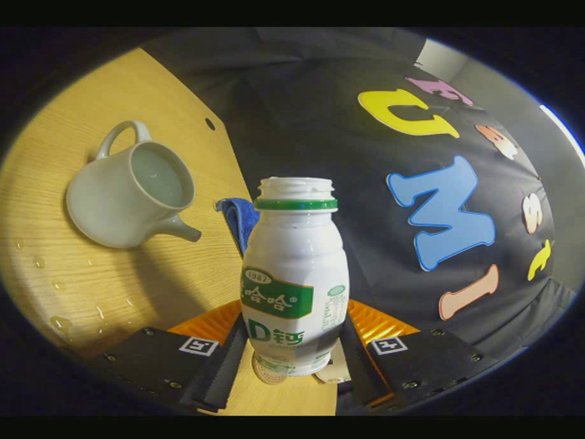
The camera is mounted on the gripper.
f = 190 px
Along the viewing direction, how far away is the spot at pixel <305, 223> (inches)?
3.5 inches.
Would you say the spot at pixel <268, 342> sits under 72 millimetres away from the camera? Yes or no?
No.
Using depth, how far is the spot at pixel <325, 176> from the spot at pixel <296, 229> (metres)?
0.429 metres.
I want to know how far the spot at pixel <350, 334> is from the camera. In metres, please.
0.087 metres.
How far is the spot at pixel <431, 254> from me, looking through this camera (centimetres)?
44.1 centimetres.
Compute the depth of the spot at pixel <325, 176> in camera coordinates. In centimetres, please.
48.6 centimetres.
